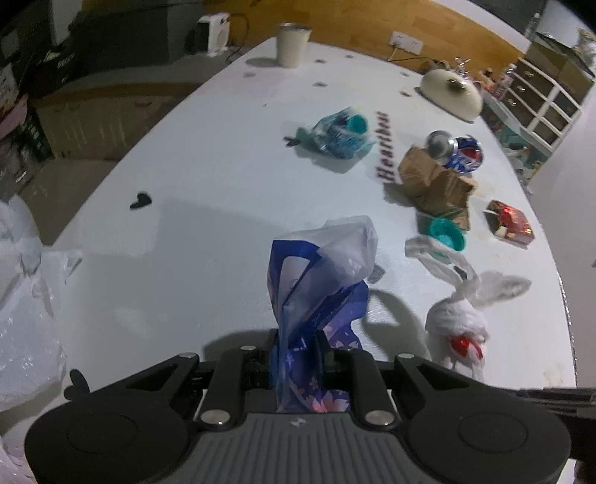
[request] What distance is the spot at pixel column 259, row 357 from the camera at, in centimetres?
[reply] Approximately 10.4 centimetres.
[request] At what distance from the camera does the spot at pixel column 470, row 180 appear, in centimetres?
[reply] Maybe 36.1 centimetres.
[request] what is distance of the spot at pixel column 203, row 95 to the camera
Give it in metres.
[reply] It's about 0.403 metres away.
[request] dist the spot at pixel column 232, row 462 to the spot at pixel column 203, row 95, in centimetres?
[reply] Estimated: 52.6 centimetres.
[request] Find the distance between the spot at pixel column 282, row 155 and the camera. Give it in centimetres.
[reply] Its depth is about 33.4 centimetres.
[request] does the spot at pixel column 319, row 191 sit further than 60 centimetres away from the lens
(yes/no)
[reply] no
